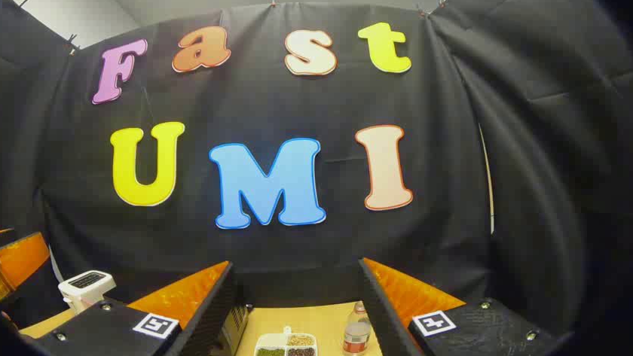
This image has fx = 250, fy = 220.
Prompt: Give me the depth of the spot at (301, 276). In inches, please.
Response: 29.0 inches

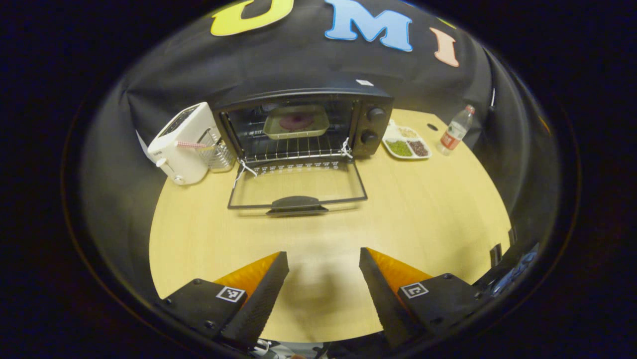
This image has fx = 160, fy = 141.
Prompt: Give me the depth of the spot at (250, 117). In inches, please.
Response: 15.8 inches

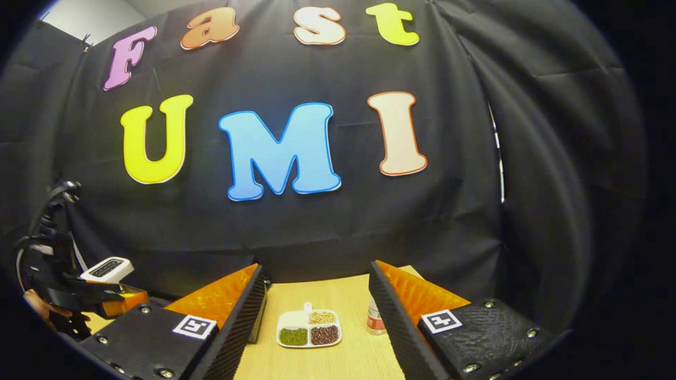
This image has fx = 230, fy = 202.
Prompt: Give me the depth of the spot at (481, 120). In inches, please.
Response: 28.2 inches

